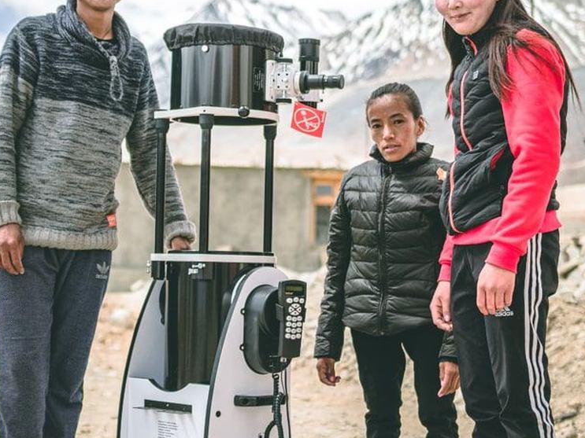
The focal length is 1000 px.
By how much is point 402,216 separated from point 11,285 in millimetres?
1375

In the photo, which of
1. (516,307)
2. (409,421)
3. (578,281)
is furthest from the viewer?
(578,281)

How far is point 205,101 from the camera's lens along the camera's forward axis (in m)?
3.32

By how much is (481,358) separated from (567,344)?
554 centimetres

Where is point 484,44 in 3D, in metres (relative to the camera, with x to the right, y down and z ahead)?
(0.58, -0.53, 3.04)

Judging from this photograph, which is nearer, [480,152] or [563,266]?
[480,152]

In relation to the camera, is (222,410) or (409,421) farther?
(409,421)

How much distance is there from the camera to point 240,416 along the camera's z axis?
3.18 m

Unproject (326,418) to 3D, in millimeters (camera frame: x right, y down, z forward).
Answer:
(266, 1574, 7841)

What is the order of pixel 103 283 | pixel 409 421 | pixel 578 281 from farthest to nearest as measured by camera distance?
pixel 578 281 → pixel 409 421 → pixel 103 283

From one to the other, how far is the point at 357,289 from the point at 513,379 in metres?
0.87

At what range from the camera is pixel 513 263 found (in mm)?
2821

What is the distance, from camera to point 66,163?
343cm

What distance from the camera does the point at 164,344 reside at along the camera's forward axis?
10.8ft

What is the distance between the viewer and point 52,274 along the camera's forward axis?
134 inches

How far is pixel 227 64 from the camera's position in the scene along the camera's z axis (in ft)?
10.9

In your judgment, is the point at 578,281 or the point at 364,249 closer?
the point at 364,249

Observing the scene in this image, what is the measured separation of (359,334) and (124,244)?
57.5 feet

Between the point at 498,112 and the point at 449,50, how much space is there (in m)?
0.39

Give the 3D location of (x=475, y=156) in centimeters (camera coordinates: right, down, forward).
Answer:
(55, -19, 299)

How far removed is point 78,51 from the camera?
11.4ft

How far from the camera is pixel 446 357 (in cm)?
330

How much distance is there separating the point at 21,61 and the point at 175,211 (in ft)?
2.50
